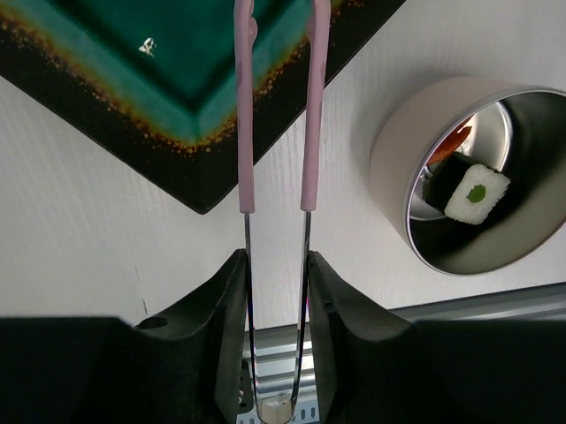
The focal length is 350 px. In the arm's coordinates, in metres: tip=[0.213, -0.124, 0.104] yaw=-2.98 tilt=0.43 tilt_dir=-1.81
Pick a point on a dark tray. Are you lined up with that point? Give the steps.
Dark tray: pixel (136, 72)
Spot straight below the gripper: (256, 179)
Gap right in the image ≈ -0.064 m
Gap up in the image ≈ 0.069 m
Image right, in the arm's axes = (cos(yaw), sin(yaw)) = (cos(-2.98), sin(-2.98)) = (-0.987, -0.161)
Image up, in the arm's axes = (-sin(yaw), cos(yaw)) = (0.161, -0.987)
Move = gap right * image right + gap up * image up = -0.064 * (-0.987, -0.161) + 0.069 * (0.161, -0.987) = (0.074, -0.058) m
New position = tip + move = (0.213, -0.124) + (0.074, -0.058) = (0.287, -0.182) m
Distance to move = sqrt(0.074^2 + (-0.058)^2) = 0.094 m
Lined up (within 0.02 m)? 0.094 >= 0.02, so no
